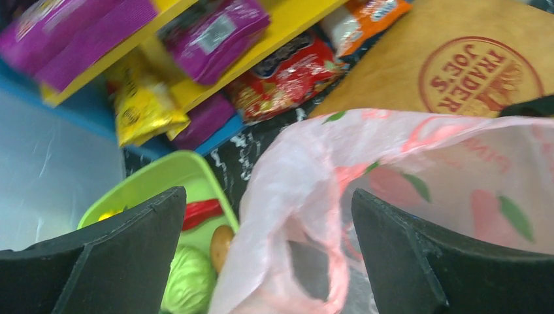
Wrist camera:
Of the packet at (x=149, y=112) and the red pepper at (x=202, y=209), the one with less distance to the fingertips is the packet.
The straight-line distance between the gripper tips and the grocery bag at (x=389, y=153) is 19.6 cm.
